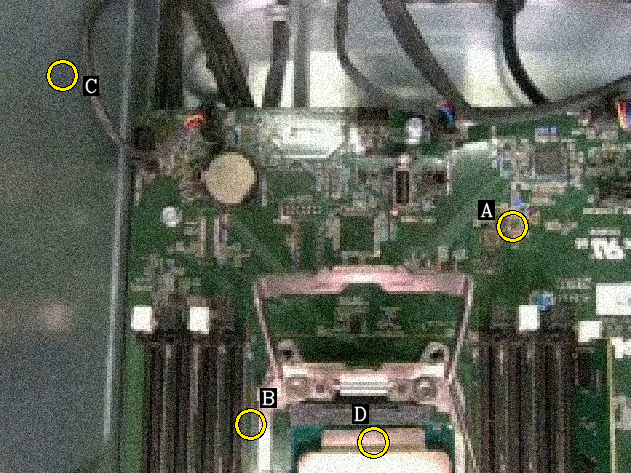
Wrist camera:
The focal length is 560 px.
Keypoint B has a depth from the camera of 20 cm.
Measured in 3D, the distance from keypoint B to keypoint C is 13 cm.
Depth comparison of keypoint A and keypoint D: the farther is keypoint A.
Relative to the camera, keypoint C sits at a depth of 18 cm.
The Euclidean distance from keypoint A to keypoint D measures 11 cm.
